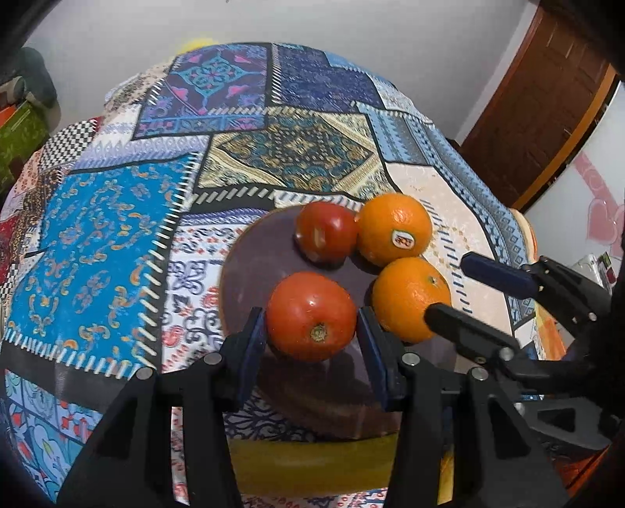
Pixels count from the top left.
Compare the depth of the spot at [270, 442] and the dark purple plate located at [250, 266]; which is closer to the camera?
Answer: The spot at [270, 442].
Which is at a greater distance from the camera, the stickered orange located at [395, 229] or the spot at [419, 319]?
Answer: The stickered orange located at [395, 229].
Please report the distance between the lens and the patchwork cloth located at [117, 235]. Answer in centimetres.
Answer: 16 cm.
Where along the depth axis is the spot at [364, 251], counting from the camera (centimetres)?
Answer: 19 cm.
From this vantage point, how far off is the spot at [265, 292] (centimetres)?
Answer: 16 cm.
whats closer to the camera the spot at [288, 371] or the spot at [483, 103]
Answer: The spot at [288, 371].
